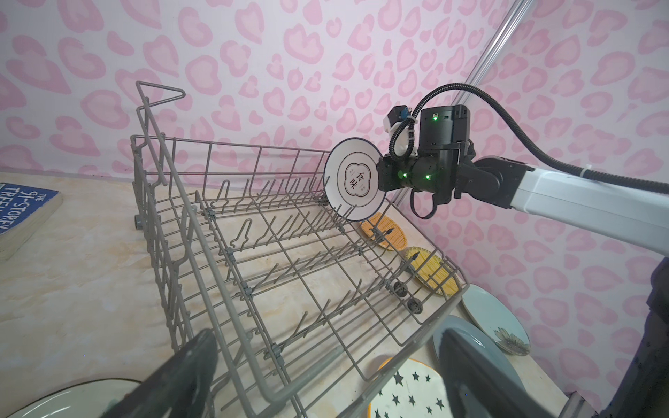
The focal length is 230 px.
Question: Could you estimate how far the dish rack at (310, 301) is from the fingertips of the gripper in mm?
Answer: 400

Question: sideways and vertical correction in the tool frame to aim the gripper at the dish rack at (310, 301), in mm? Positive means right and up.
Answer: -26, -280

